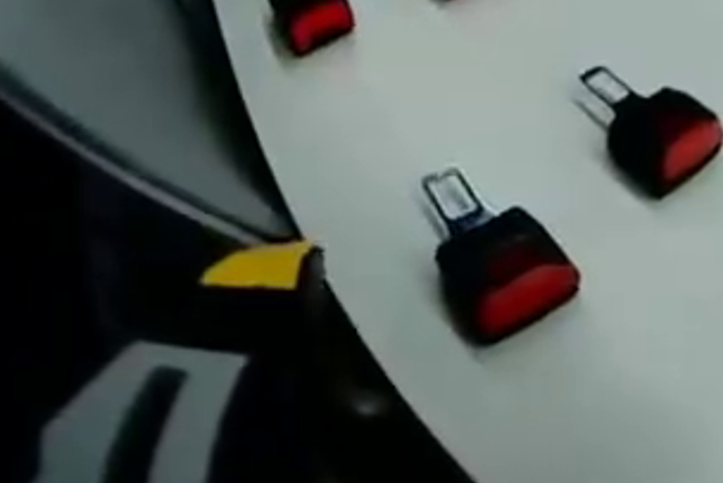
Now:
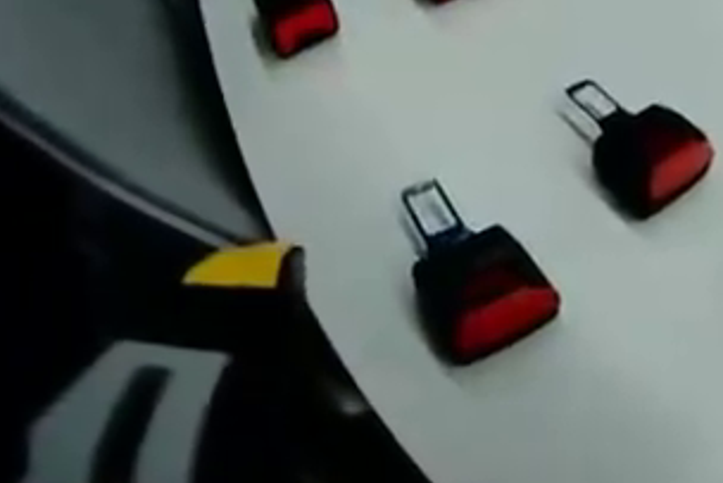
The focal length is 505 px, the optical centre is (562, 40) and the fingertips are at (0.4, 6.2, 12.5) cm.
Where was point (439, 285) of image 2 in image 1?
[462, 267]
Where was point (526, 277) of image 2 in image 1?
[547, 255]
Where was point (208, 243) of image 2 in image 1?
[231, 238]
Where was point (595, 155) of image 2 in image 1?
[610, 138]
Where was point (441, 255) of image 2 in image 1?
[462, 238]
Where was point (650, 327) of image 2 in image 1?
[667, 302]
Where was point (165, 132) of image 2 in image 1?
[186, 130]
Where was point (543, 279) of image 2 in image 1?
[563, 257]
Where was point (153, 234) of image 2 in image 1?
[176, 229]
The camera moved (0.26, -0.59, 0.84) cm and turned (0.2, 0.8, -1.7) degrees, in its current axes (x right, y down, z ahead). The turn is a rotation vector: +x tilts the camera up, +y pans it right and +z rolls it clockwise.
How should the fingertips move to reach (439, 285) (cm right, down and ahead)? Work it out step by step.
Match in image 1: (462, 267)
Lens distortion: too large to triangulate
Estimated depth ~ 17.8 cm
Right of the camera ~ -4.8 cm
Down from the camera ~ 9.7 cm
Offset = (right, down, depth) - fingertips = (-4.8, 9.7, 17.8) - (0.4, 6.2, 12.5) = (-5.2, 3.5, 5.3) cm
Between the fingers? no
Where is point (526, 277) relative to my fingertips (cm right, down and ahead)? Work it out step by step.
Match in image 1: (547, 255)
Lens distortion: too large to triangulate
Estimated depth ~ 18.4 cm
Right of the camera ~ -1.4 cm
Down from the camera ~ 9.4 cm
Offset = (right, down, depth) - fingertips = (-1.4, 9.4, 18.4) - (0.4, 6.2, 12.5) = (-1.8, 3.2, 5.9) cm
Between the fingers? no
